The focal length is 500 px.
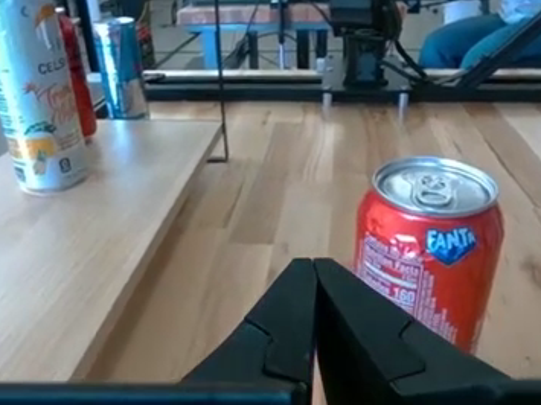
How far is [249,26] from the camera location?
5.878 ft

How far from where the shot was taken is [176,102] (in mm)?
754

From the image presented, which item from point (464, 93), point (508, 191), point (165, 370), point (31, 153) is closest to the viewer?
point (165, 370)

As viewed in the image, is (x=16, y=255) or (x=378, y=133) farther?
(x=378, y=133)

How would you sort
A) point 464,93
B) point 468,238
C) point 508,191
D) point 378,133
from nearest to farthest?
point 468,238 < point 508,191 < point 378,133 < point 464,93

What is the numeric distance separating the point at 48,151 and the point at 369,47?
46.9 centimetres

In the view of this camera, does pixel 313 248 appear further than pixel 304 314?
Yes

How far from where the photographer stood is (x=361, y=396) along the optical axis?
0.07 meters

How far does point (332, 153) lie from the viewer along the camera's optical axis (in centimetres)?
56.2

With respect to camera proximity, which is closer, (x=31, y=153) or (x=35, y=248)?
(x=35, y=248)

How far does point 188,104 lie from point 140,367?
20.39 inches

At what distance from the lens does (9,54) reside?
33.7 centimetres

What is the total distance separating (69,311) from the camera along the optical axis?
27.2 cm

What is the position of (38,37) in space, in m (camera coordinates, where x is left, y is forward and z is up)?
(0.162, 0.342, 0.116)

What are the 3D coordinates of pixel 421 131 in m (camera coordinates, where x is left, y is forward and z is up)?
(-0.188, 0.615, 0.088)

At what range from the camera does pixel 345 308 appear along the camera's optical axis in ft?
0.26

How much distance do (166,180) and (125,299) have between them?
14.5 centimetres

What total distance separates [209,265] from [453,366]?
0.33m

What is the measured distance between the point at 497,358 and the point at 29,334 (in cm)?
26.1

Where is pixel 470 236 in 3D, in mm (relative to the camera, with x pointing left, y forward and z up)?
(-81, 201, -14)

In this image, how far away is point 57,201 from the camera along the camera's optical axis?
1.266ft

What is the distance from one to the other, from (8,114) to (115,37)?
0.27 m

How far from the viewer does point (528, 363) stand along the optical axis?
0.933 ft
